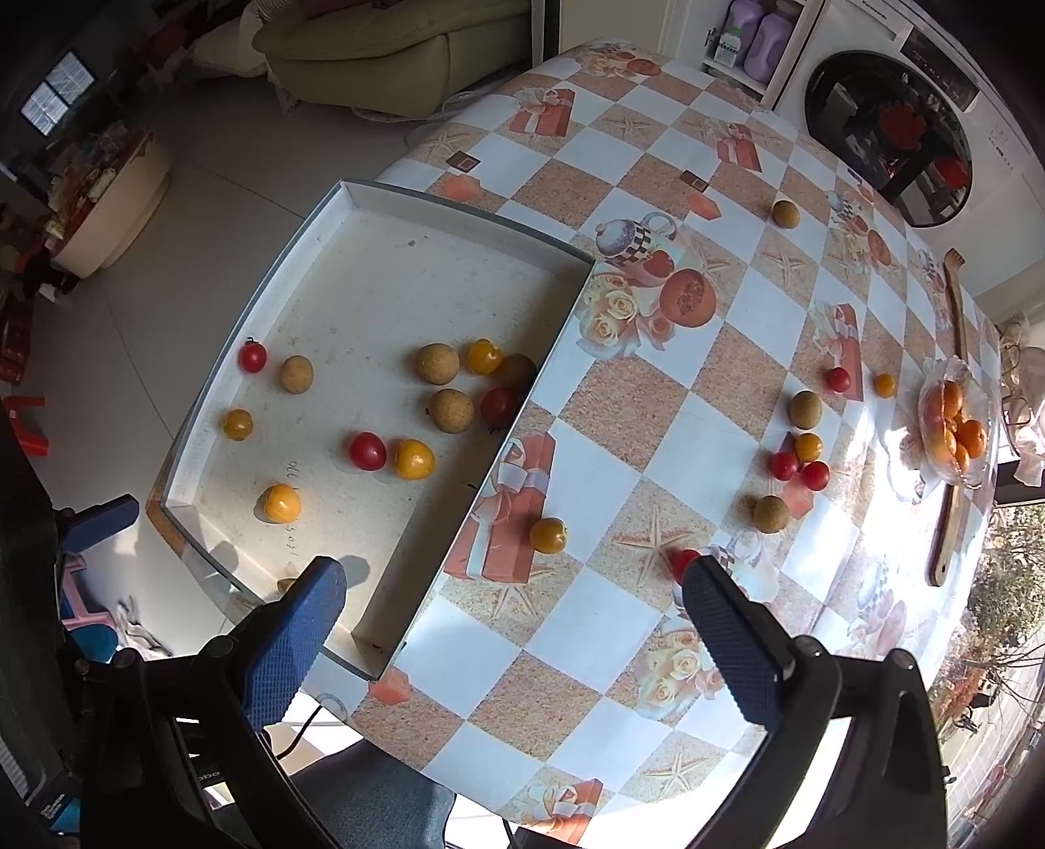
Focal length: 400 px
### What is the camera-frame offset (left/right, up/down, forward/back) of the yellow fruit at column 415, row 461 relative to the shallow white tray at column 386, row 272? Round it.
right by 4 cm; down by 13 cm; back by 4 cm

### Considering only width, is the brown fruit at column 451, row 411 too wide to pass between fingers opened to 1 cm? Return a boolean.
true

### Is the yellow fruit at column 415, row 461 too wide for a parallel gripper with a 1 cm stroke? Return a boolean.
true

